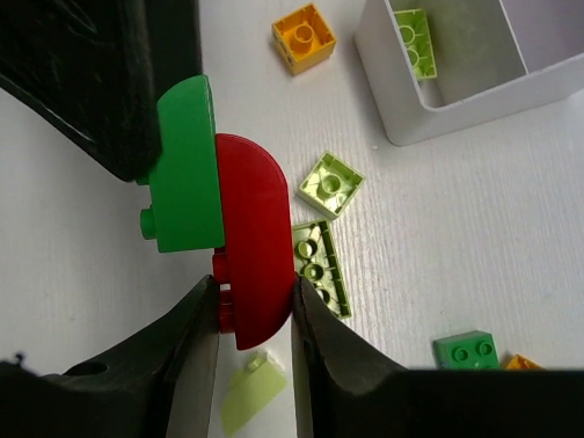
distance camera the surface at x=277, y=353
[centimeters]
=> 29.8 centimeters
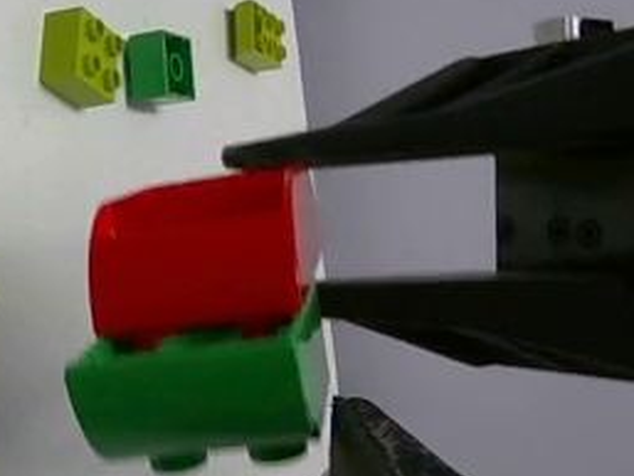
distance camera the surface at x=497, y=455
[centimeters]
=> 80.4 centimeters
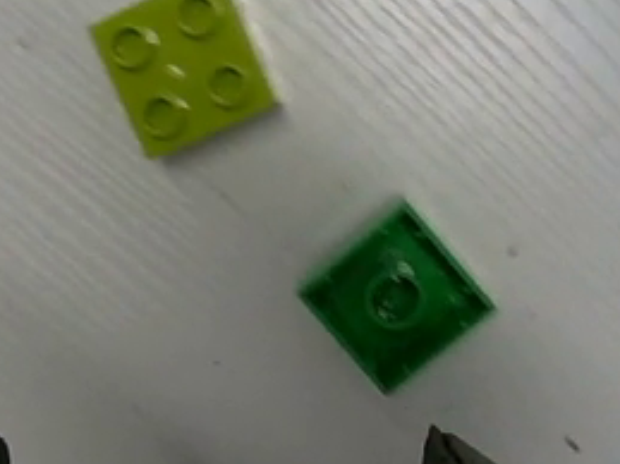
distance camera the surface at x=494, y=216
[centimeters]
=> 22.7 centimeters
